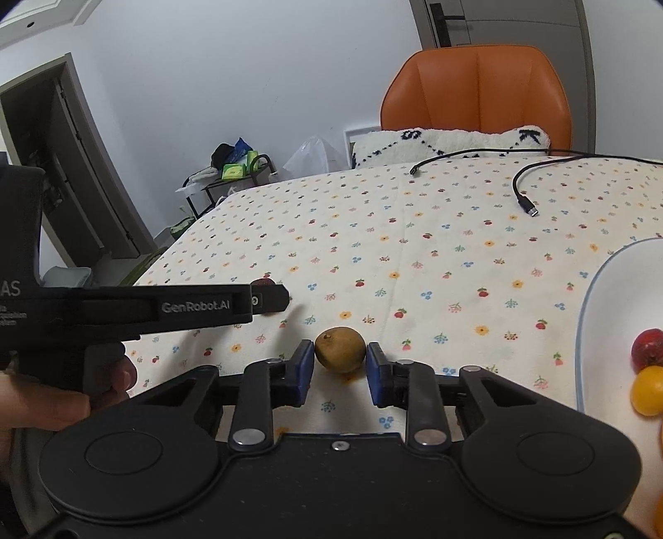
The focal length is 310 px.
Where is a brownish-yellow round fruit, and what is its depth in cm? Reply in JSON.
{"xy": [340, 349], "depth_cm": 14.1}
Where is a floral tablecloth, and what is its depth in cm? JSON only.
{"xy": [414, 257], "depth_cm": 23.7}
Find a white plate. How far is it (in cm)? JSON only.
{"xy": [601, 290], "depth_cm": 11.6}
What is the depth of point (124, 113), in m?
1.78
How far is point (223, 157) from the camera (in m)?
1.71
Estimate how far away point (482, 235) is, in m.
0.23
